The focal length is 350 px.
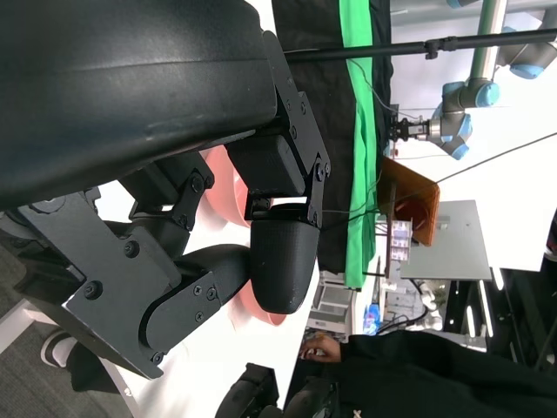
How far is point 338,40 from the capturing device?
77.4 centimetres

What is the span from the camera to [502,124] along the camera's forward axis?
1.687m

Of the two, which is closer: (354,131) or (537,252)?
(354,131)

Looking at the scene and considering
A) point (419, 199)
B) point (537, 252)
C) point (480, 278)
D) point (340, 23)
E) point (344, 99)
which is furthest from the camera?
point (537, 252)

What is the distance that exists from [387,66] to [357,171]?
1.413 feet

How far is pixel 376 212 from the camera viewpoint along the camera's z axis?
46.18 inches

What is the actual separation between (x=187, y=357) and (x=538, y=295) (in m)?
4.307

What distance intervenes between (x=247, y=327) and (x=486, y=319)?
4323 mm

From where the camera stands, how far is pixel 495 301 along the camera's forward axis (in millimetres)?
3978

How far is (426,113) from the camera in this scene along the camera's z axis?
6.020 feet

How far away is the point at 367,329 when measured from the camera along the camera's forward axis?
1561 mm

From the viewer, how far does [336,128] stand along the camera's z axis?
91.9cm

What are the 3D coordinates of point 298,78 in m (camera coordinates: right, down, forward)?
(0.039, -0.325, 0.857)

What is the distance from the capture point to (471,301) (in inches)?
157.87

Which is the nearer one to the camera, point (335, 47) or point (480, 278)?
point (335, 47)

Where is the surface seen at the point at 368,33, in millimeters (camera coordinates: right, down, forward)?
(208, -429, 836)

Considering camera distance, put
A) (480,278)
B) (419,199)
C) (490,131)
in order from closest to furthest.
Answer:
(419,199) < (480,278) < (490,131)

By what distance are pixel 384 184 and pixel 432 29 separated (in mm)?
829

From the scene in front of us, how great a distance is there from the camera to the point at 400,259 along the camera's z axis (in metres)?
1.163

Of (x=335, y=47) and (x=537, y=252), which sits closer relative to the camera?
(x=335, y=47)

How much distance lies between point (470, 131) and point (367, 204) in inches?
21.15

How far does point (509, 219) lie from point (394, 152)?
0.865 m

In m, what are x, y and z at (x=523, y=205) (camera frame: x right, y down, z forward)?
(1.310, -0.018, 1.863)
